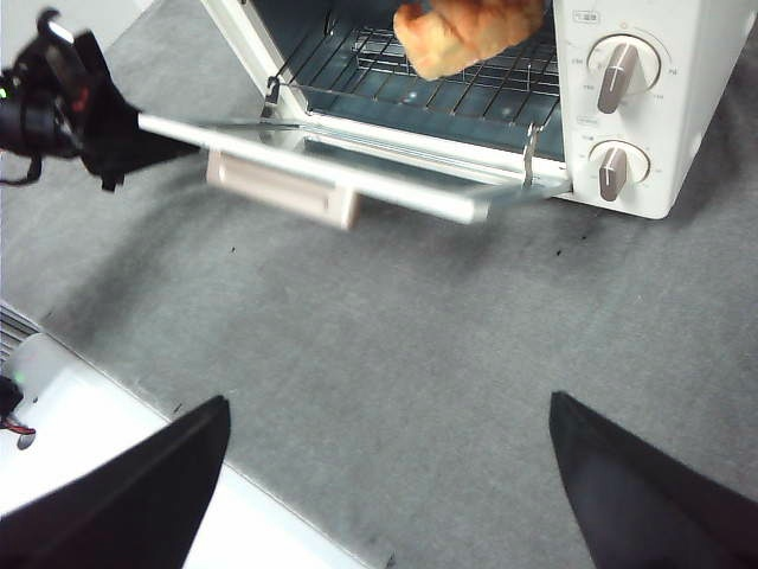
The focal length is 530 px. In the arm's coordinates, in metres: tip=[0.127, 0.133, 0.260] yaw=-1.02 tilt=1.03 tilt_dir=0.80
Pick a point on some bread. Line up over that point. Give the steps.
Bread: at (468, 29)
Spot straight below the gripper: (541, 560)
Offset right in the image ≈ 0.020 m, after correcting for the viewing angle (in raw pixels, the point is left of the landing spot)
Offset up in the image ≈ 0.255 m
Image right, in the arm's axes = (cos(yaw), sin(yaw)) = (cos(-1.02), sin(-1.02)) = (0.523, -0.852)
Image up, in the arm's axes = (-sin(yaw), cos(yaw)) = (0.852, 0.523)
Move = offset right * image right + offset up * image up = 0.020 * (0.523, -0.852) + 0.255 * (0.852, 0.523) = (0.228, 0.116) m
New position = tip + move = (0.127, 0.133) + (0.228, 0.116) = (0.355, 0.249) m
Distance to move = sqrt(0.228^2 + 0.116^2) = 0.256 m
Already lined up (within 0.02 m)? 0.256 >= 0.02, so no
